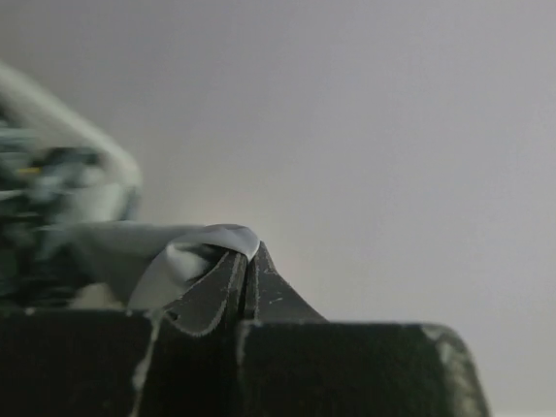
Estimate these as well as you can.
Prompt: I want to know how far the spot at (204,149) is from the camera. A rough figure will do. Tell me briefly.
Response: Roughly 52 cm from the viewpoint.

Prompt: How far back from the spot at (324,331) is the spot at (362,150) along the optical axis? A rough figure will do. Tell me briefly.
Response: 46 cm more distance.

Prompt: What is the distance between the camera and the spot at (12,27)? A rough figure will do. Tell me briefly.
Response: Its depth is about 42 cm.

Prompt: How much is the distance from the spot at (428,173) to the spot at (324,331)? A rough figure will do. Tell me briefly.
Response: They're about 53 cm apart.

Prompt: Tell me the distance from the viewpoint to the spot at (139,112). A rough figure will do. Tell me briefly.
Response: I'd estimate 48 cm.

Prompt: What's the range from the camera to the spot at (457,148)? A rough figure will do. Tell me briefly.
Response: The camera is 49 cm from the spot at (457,148).

Prompt: Distance of the spot at (428,173) from the lens? A rough figure will do. Tell me briefly.
Response: Around 52 cm.

